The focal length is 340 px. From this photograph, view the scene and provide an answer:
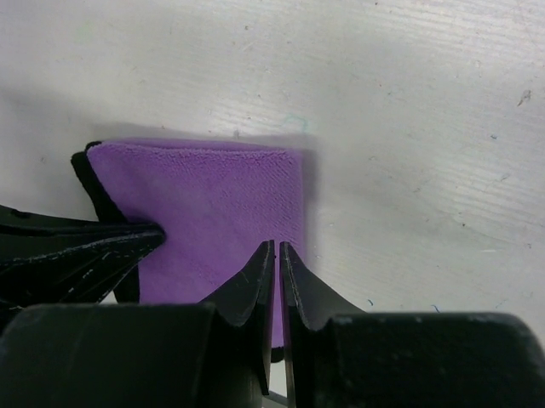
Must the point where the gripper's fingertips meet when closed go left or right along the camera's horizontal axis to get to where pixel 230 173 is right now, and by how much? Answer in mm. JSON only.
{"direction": "left", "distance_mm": 28}

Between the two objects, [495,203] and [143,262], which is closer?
[495,203]

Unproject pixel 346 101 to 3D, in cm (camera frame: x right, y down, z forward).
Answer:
(3.4, -5.6, 17.2)

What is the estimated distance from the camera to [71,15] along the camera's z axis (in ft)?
0.64

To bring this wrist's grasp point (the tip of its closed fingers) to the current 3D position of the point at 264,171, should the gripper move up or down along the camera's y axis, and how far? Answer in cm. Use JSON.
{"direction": "up", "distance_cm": 4.0}

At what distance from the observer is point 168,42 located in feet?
0.61

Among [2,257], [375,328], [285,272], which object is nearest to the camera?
[375,328]

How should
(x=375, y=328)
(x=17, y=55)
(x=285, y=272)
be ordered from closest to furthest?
(x=375, y=328), (x=285, y=272), (x=17, y=55)

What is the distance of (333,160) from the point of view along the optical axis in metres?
0.19

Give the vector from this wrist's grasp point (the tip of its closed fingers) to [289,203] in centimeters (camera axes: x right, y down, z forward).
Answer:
(0.8, -2.1, 4.8)

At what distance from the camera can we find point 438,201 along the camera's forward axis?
181 millimetres

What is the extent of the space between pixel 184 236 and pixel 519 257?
20.3cm

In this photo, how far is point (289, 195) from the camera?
0.20m

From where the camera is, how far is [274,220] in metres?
0.20

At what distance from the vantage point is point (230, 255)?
22.6cm

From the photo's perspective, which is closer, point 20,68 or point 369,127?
point 369,127

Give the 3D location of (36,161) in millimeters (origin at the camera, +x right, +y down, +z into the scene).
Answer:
(-185, -36, 252)

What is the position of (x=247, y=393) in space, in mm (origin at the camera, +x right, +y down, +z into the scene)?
(-6, 32, 58)

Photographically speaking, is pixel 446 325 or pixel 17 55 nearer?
pixel 446 325

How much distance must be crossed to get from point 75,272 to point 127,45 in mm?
136

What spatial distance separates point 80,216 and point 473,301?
28.5cm

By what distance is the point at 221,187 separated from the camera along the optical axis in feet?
0.67

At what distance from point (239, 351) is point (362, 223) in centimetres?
16.1

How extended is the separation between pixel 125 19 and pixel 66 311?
0.20 m

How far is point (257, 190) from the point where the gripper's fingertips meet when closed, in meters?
0.06

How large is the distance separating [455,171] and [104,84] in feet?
0.69

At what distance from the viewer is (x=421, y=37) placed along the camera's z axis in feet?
0.50
